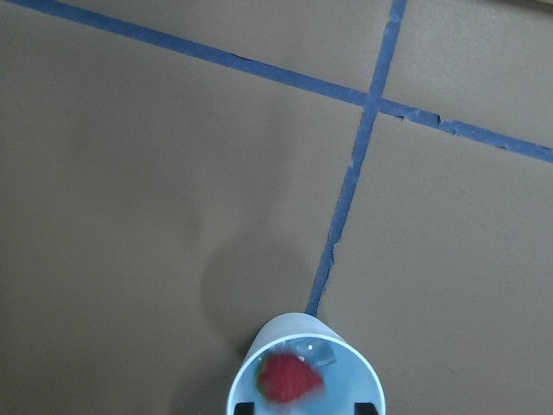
> Find the distance between the surface at [17, 142] and the camera. (in millimetres) Number only.
270
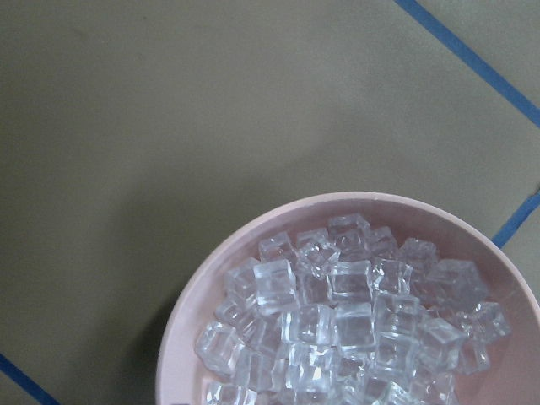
> Find the distance between the surface at [449, 359] and the camera. (in millimetres) Number only.
215
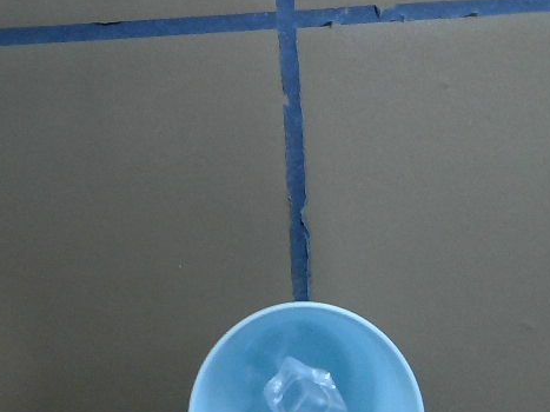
> Find the distance between the surface at [13, 35] and the camera. (in millimetres) Number only.
285
